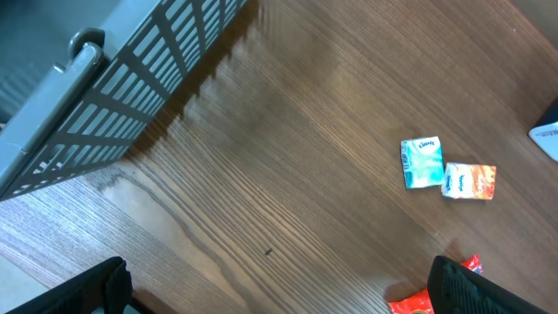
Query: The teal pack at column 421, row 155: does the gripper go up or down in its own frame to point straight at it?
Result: down
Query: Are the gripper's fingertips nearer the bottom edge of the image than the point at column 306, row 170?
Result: yes
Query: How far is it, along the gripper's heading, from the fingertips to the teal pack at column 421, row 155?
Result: 13.0 in
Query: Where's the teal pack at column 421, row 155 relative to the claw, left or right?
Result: right
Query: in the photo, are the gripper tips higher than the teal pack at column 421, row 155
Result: no
